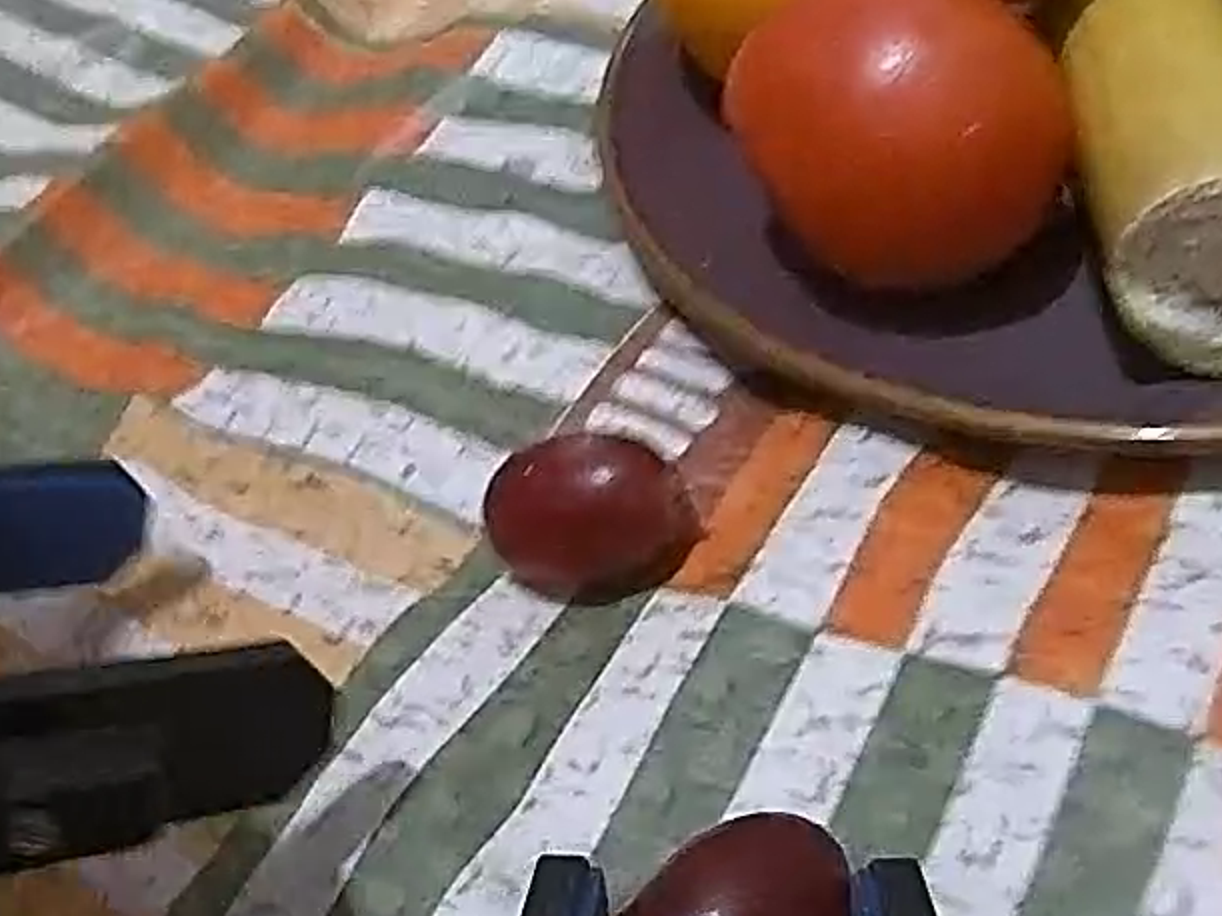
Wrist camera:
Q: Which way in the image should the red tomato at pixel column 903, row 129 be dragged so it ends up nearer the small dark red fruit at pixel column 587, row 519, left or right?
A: left
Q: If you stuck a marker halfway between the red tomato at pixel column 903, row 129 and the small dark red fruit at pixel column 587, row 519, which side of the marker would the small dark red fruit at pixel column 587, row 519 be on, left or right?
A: left
